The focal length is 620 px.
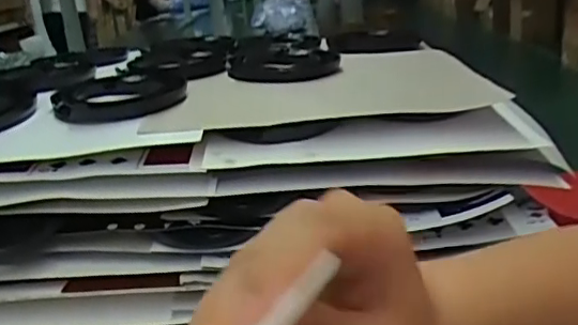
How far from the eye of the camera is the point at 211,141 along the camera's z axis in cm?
50.3

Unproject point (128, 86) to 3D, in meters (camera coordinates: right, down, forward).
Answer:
(-0.143, -0.069, 0.553)

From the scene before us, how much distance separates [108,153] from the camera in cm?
49.6

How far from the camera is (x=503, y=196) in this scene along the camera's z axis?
545mm

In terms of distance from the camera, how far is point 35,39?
101.41 inches

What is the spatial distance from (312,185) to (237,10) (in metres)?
1.353

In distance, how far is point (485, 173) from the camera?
1.751ft

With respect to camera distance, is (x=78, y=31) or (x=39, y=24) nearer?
(x=78, y=31)

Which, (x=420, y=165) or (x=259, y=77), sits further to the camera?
(x=259, y=77)

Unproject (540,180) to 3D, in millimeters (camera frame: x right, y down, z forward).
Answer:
(225, 16, 553)

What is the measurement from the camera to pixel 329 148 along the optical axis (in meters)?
0.524

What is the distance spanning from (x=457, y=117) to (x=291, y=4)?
1040mm

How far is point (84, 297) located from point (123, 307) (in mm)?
32

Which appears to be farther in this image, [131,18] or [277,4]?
[131,18]

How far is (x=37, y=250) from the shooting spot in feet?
1.645

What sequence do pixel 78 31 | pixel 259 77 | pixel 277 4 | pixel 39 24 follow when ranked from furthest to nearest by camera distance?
pixel 39 24
pixel 277 4
pixel 78 31
pixel 259 77

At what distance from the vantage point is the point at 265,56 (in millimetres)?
709

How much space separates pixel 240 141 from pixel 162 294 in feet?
0.459

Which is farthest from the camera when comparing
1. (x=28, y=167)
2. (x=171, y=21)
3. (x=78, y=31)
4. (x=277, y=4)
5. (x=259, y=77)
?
(x=171, y=21)

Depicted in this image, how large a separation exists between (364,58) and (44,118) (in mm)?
410

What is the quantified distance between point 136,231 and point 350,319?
1.033 feet

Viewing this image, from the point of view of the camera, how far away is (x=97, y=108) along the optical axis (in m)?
0.507

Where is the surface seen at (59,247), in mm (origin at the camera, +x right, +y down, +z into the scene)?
(-186, 69, 501)
